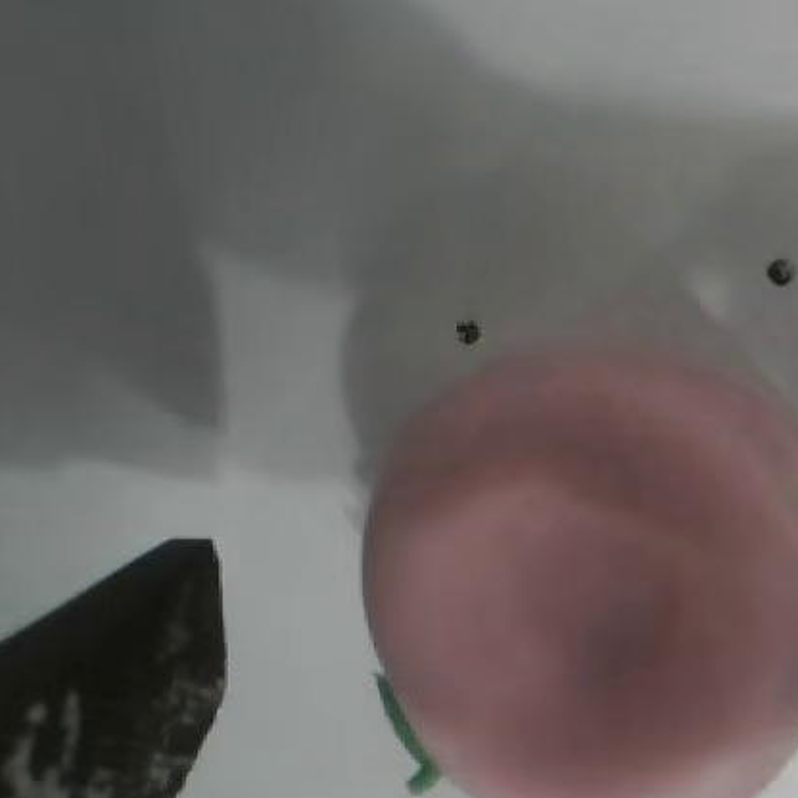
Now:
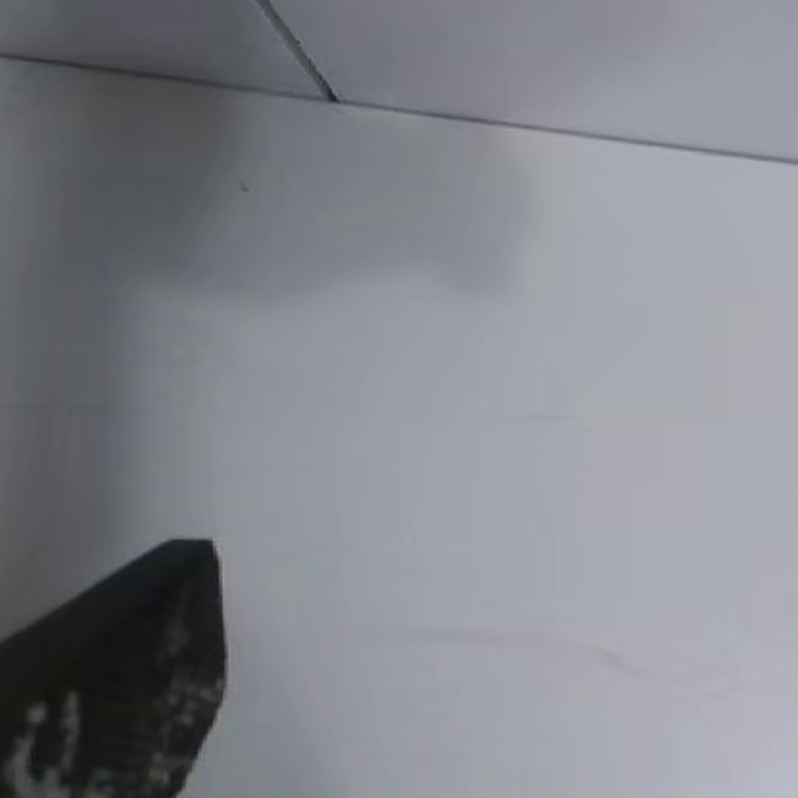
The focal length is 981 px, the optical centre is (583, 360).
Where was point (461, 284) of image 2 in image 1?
out of view
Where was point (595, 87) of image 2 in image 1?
out of view
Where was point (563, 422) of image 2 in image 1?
out of view
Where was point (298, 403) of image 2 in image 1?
out of view
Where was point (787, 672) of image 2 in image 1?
out of view
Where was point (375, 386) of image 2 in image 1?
out of view
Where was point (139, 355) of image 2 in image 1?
out of view
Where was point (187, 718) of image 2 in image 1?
on the gripper
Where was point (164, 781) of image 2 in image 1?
on the gripper
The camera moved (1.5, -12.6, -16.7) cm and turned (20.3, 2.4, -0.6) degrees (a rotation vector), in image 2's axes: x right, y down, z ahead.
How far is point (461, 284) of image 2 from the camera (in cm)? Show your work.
In image 1: out of view, so can't triangulate
Depth ≈ 33.4 cm
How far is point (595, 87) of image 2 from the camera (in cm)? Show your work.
In image 1: out of view, so can't triangulate
Depth ≈ 30.7 cm
